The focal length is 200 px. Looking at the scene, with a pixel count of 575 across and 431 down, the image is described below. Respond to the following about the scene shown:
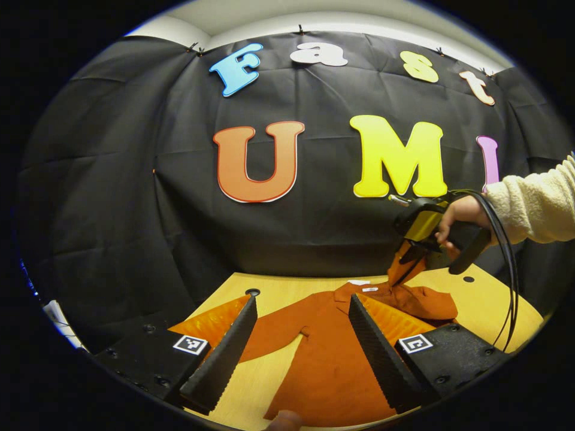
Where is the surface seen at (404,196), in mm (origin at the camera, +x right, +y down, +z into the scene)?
(338, -67, 479)

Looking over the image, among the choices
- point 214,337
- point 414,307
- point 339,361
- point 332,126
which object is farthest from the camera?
point 332,126

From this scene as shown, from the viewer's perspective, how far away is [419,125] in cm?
43.4

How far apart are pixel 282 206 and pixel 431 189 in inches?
18.38

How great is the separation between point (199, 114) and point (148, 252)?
0.585 meters

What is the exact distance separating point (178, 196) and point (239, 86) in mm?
498

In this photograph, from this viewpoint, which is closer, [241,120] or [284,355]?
[284,355]

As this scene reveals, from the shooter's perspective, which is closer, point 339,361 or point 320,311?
point 339,361

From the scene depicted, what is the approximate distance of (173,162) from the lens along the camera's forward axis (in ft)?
1.859

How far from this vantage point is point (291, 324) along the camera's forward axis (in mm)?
392

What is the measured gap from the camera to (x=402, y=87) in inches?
16.93

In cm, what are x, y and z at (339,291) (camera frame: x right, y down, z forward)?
(15.3, 26.1, 52.1)

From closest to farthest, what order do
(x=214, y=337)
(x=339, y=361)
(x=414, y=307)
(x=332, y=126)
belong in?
1. (x=214, y=337)
2. (x=339, y=361)
3. (x=414, y=307)
4. (x=332, y=126)

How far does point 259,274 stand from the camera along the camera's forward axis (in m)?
0.677

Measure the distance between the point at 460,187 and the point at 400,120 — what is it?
32.7 centimetres

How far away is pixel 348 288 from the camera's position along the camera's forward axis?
53.5 cm

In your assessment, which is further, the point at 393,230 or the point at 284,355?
the point at 393,230

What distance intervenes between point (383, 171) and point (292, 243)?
0.364m

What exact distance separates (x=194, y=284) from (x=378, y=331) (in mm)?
748

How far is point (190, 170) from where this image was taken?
0.575m

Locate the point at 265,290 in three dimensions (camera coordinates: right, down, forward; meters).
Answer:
(-0.077, 0.272, 0.573)

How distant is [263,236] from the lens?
58.7cm

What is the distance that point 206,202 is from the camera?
1.920 ft
